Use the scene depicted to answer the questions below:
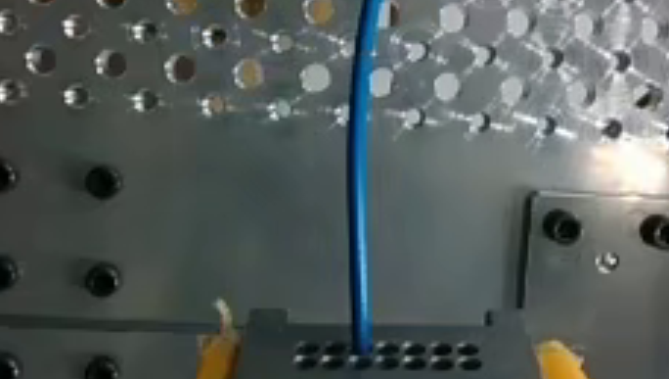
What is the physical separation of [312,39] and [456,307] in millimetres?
93

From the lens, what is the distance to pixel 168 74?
10.51 inches

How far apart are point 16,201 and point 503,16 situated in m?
0.156

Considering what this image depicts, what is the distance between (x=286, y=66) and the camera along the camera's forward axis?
266mm

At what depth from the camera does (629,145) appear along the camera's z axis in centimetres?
26.7

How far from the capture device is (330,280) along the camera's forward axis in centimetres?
27.4

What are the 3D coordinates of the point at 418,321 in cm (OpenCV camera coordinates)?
(2.6, 4.2, 27.5)

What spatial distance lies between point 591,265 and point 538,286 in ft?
0.057

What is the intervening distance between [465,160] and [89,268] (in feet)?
0.393

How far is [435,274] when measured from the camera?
0.896 ft

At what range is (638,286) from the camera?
0.881 feet

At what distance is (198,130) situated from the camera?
0.882 ft

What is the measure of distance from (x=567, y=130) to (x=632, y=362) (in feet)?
0.249

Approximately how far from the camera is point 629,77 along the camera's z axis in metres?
0.265

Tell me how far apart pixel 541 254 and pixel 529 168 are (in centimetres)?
2.6

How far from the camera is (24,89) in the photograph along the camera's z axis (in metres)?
0.268

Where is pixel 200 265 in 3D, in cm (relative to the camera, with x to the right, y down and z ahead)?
(-4.1, 2.4, 27.4)

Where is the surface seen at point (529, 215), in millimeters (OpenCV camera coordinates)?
(60, 8, 270)
